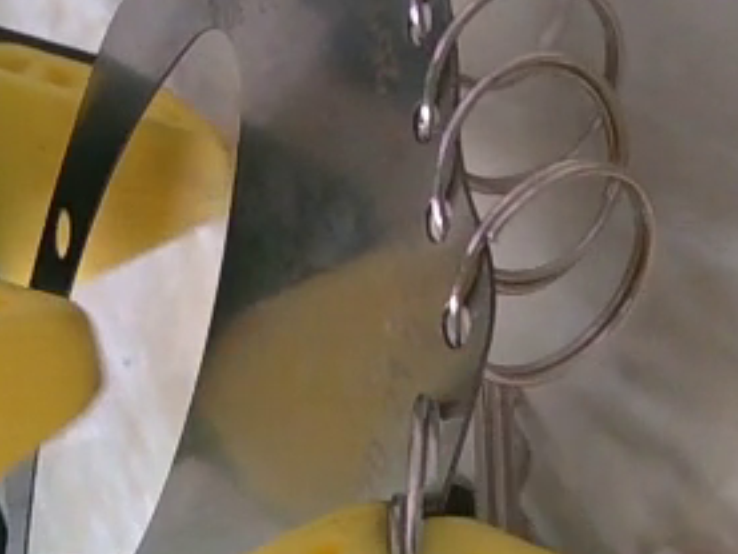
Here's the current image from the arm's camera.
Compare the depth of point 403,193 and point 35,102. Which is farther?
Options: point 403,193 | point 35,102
point 35,102
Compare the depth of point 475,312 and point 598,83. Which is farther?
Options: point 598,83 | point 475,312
point 598,83
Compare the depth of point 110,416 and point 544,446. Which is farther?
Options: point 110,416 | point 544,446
point 110,416
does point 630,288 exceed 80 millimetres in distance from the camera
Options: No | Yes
Yes
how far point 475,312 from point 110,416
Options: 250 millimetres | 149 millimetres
250 millimetres
